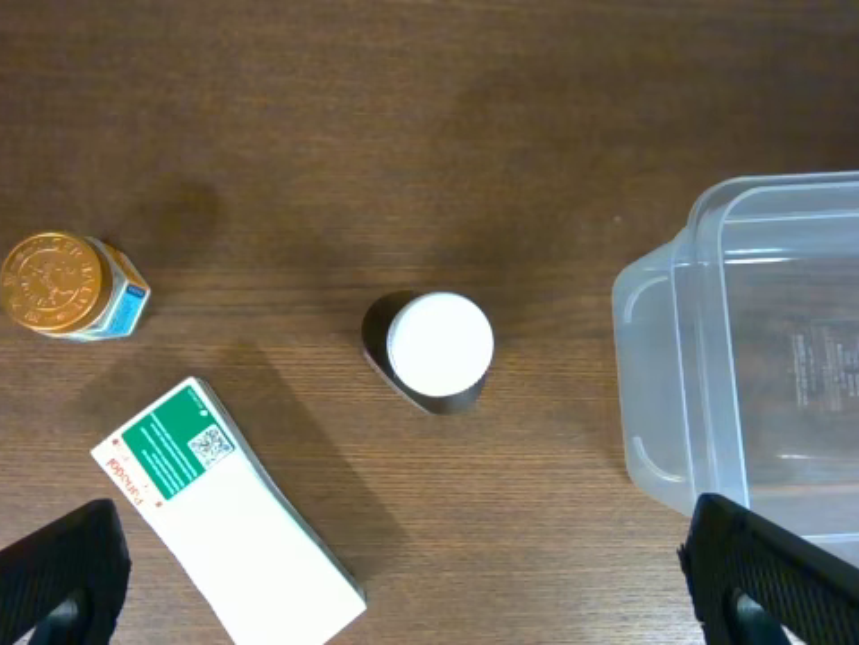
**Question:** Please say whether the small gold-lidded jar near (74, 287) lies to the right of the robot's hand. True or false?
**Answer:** False

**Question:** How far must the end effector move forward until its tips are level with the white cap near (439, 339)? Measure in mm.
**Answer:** 74 mm forward.

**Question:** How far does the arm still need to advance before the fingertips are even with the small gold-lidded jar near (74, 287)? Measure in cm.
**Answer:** About 13.2 cm along the axis.

